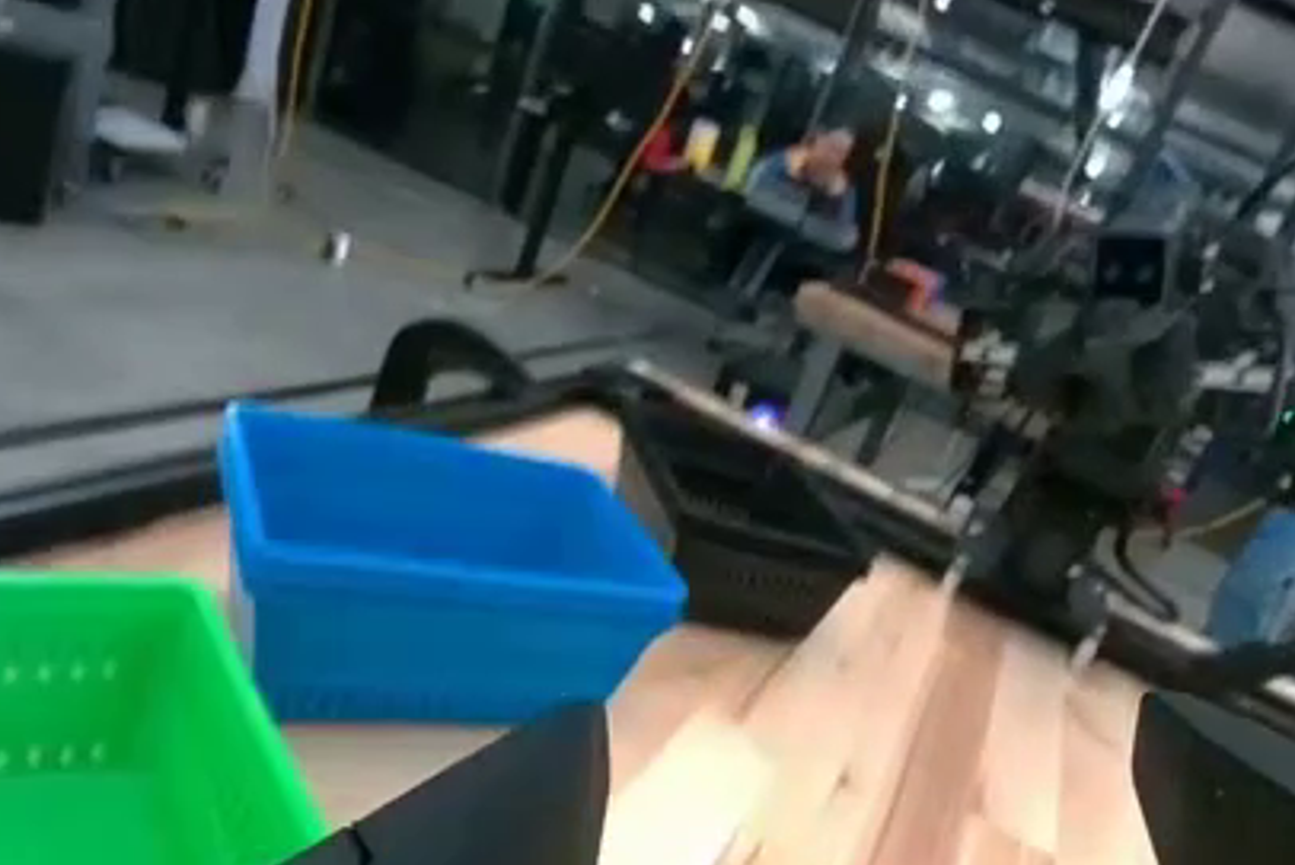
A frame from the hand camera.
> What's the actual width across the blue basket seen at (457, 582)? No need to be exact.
15 cm
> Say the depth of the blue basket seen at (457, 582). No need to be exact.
34 cm
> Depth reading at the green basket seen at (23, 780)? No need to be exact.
29 cm
